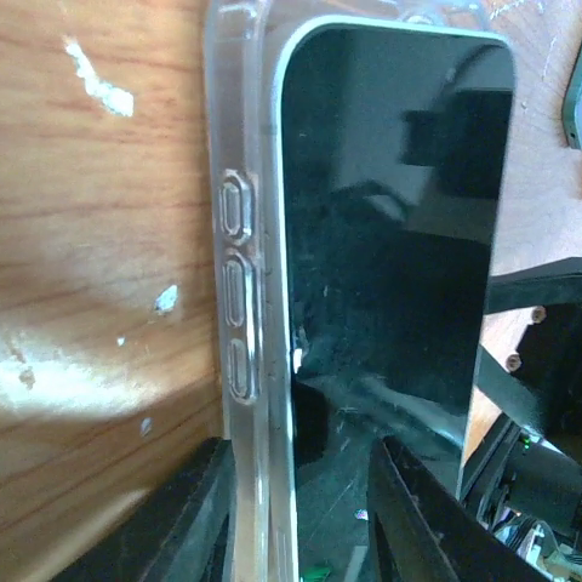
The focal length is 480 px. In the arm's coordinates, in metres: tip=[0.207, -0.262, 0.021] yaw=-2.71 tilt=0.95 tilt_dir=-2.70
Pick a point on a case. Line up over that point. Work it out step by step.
Case: pixel (252, 36)
Going straight down, the gripper lands at: (302, 466)
Gap right in the picture ~ -0.003 m
Gap up in the picture ~ 0.076 m
Picture right, in the arm's axes = (cos(yaw), sin(yaw)) = (cos(-2.71), sin(-2.71)) = (-0.908, -0.418)
Picture up, in the arm's axes = (-sin(yaw), cos(yaw)) = (0.418, -0.908)
Move = gap right * picture right + gap up * picture up = -0.003 * (-0.908, -0.418) + 0.076 * (0.418, -0.908) = (0.034, -0.068) m
Target = tip + move = (0.207, -0.262) + (0.034, -0.068) = (0.241, -0.330) m
Distance to move = sqrt(0.034**2 + (-0.068)**2) = 0.076 m
Already lined up (within 0.02 m)? 0.076 >= 0.02, so no
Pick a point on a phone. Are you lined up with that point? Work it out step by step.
Phone: pixel (360, 115)
Going straight down, the gripper lands at: (302, 466)
Gap right in the picture ~ 0.014 m
Gap up in the picture ~ 0.065 m
Picture right, in the arm's axes = (cos(yaw), sin(yaw)) = (cos(-2.71), sin(-2.71)) = (-0.908, -0.418)
Picture up, in the arm's axes = (-sin(yaw), cos(yaw)) = (0.418, -0.908)
Move = gap right * picture right + gap up * picture up = 0.014 * (-0.908, -0.418) + 0.065 * (0.418, -0.908) = (0.014, -0.065) m
Target = tip + move = (0.207, -0.262) + (0.014, -0.065) = (0.221, -0.327) m
Distance to move = sqrt(0.014**2 + (-0.065)**2) = 0.066 m
Lined up (within 0.02 m)? 0.066 >= 0.02, so no
